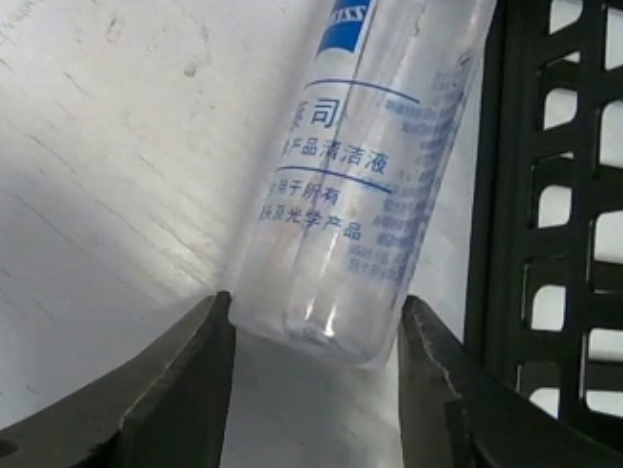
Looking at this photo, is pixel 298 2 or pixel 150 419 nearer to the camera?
pixel 150 419

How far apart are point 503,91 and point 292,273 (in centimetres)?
6.6

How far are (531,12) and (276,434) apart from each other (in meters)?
0.102

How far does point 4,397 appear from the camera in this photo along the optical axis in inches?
5.48

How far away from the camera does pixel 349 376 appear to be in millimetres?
159

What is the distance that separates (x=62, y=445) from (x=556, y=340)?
3.65 inches

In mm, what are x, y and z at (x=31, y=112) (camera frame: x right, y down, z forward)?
(-53, -23, 144)

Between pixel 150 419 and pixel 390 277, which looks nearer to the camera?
pixel 150 419

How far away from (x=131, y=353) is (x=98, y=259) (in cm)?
1.9

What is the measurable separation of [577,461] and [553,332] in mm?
70

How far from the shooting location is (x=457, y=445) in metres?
0.077

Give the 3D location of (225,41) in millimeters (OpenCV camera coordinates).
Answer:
(-18, -40, 156)

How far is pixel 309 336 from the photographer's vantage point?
0.134 m

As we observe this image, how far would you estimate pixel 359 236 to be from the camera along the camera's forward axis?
13.4cm

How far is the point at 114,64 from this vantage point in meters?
0.149

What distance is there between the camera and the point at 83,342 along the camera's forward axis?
5.67 inches

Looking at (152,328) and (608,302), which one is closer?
(608,302)

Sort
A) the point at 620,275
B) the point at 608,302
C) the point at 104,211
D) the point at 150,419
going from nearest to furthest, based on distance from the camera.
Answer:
1. the point at 150,419
2. the point at 608,302
3. the point at 104,211
4. the point at 620,275

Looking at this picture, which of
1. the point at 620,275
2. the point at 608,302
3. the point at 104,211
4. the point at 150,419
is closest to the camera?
the point at 150,419

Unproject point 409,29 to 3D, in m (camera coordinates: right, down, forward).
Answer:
(0.018, -0.038, 0.139)

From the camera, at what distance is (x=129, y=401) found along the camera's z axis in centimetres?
9.3

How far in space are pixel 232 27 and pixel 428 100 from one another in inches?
1.79

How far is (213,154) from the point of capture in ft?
0.504
